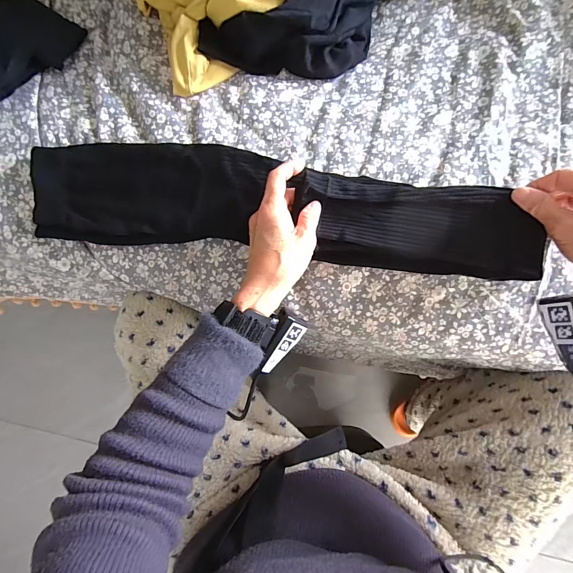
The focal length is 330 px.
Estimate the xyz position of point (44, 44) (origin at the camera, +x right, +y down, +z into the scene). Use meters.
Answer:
(-0.320, -0.320, 0.435)

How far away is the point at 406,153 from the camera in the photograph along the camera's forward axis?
395 mm

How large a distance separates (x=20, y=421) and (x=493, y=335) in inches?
47.37

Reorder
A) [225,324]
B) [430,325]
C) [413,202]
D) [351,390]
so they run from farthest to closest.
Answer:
[351,390] → [430,325] → [413,202] → [225,324]

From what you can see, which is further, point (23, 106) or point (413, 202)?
point (23, 106)

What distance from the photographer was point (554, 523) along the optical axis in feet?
1.240

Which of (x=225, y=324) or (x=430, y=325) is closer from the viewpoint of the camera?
(x=225, y=324)

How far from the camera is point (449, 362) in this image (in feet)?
1.652

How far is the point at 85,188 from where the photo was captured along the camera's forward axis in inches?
15.74

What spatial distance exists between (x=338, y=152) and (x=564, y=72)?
0.981 ft

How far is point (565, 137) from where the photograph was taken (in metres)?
0.392

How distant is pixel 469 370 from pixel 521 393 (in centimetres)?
10.5

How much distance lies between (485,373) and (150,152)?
1.778 ft

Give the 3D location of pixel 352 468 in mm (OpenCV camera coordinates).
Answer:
(89, 244, 442)

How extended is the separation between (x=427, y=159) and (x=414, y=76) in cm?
11.9

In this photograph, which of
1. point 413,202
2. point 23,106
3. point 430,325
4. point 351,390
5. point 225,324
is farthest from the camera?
point 351,390

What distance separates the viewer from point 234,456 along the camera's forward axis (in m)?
0.425

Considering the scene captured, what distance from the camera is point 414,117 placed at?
0.407m

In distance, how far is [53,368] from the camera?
1010 millimetres

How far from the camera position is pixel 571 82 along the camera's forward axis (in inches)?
16.08

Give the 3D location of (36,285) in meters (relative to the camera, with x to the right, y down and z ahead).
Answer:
(-0.405, -0.001, 0.536)

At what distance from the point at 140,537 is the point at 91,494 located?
0.153 feet

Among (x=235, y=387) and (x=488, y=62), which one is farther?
(x=488, y=62)
